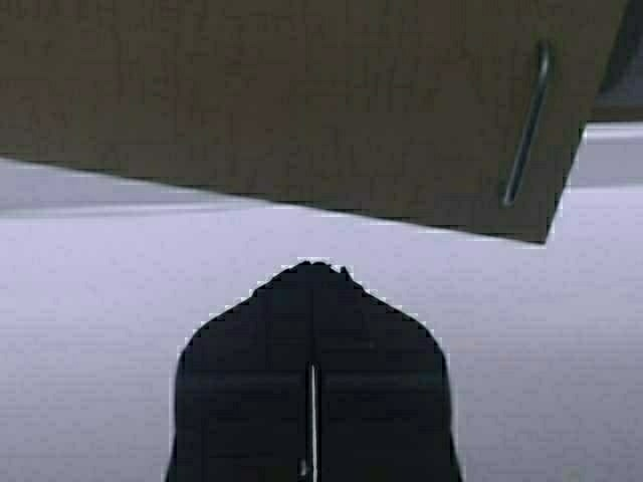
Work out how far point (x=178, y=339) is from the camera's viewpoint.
29.5 in, roughly.
